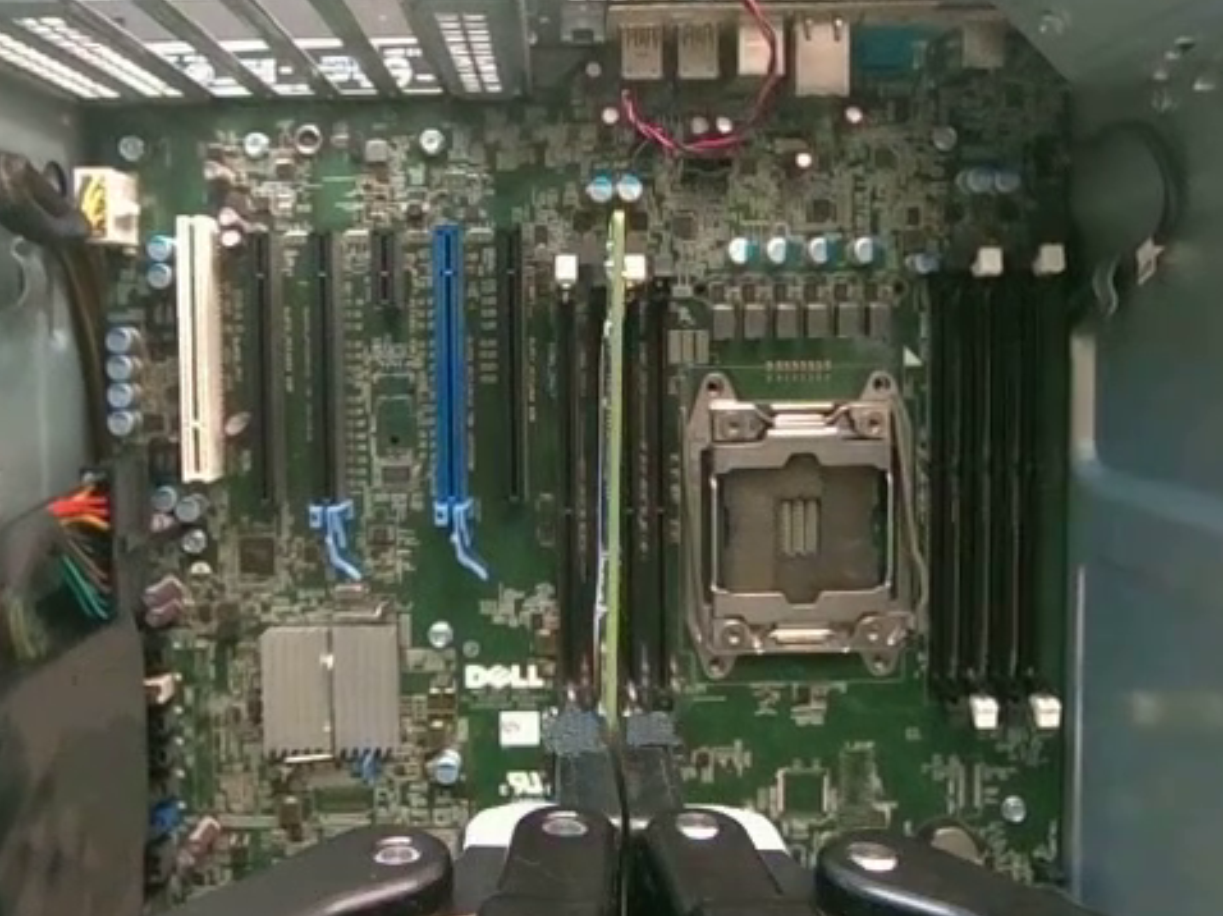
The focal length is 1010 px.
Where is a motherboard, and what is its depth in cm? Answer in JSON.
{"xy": [528, 415], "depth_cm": 33.6}
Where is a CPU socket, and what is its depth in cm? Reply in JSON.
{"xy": [796, 500], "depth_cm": 33.6}
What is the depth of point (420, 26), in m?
0.251
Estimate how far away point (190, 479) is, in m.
0.328
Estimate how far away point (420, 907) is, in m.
0.093
